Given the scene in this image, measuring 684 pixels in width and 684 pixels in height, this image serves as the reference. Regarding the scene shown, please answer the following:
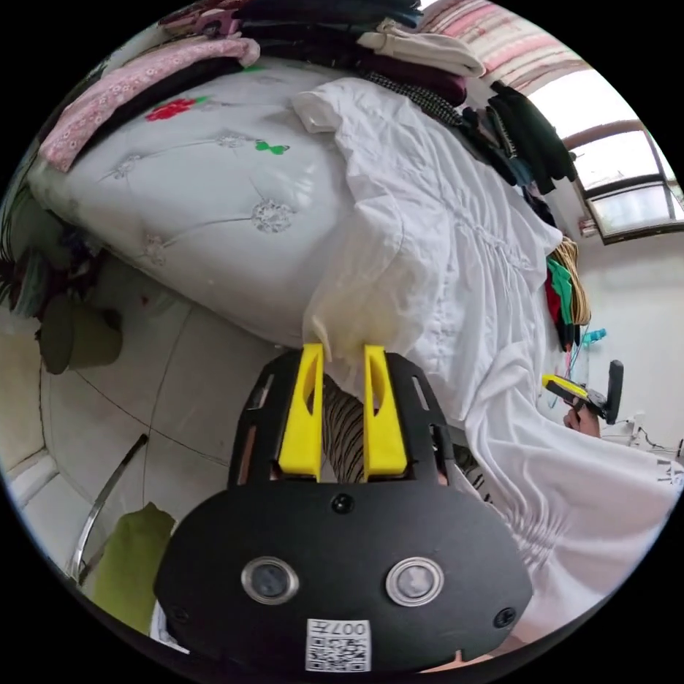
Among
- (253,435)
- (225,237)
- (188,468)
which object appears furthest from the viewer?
(188,468)

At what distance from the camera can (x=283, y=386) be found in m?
0.09

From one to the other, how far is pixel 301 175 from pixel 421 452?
23.9 centimetres

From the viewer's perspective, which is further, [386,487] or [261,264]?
[261,264]

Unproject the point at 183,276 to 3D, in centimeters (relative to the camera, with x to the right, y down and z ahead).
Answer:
(-15.5, -6.4, 16.0)

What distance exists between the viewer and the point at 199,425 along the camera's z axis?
32.80 inches

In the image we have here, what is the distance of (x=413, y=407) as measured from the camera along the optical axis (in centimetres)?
8.0

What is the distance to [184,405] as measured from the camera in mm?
811

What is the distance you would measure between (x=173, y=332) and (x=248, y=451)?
1.09m

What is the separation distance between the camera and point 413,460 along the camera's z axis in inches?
2.38

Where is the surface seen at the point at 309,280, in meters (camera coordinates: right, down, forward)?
(-0.027, -0.050, 0.163)

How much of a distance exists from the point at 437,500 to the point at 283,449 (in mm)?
52

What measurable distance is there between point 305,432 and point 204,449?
45.30 inches

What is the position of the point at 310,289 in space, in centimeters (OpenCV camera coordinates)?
(-2.6, -4.3, 16.4)

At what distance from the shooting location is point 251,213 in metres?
0.15

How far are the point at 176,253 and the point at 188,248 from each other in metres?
0.01

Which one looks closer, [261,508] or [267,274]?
[261,508]

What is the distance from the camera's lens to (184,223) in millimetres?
130

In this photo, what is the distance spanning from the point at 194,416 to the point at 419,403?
3.674 feet

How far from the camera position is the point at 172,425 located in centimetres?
77.0

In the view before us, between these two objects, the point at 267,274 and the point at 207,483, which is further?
the point at 207,483

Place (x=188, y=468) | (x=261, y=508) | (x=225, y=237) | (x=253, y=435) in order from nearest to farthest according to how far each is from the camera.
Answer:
(x=261, y=508) → (x=253, y=435) → (x=225, y=237) → (x=188, y=468)

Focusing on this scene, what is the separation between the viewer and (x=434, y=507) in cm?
4.2
